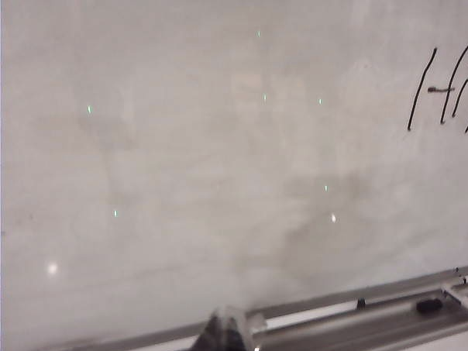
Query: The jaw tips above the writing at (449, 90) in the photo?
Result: No
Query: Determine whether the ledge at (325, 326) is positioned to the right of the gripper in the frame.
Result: Yes
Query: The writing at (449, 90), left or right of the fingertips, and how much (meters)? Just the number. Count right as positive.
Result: +0.215
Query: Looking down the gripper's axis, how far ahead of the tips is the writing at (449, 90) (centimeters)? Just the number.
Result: 32.1
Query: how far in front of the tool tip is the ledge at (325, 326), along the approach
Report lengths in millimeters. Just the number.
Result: 261
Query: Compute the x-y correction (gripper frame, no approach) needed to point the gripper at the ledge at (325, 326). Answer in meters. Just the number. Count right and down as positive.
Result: +0.103, +0.315
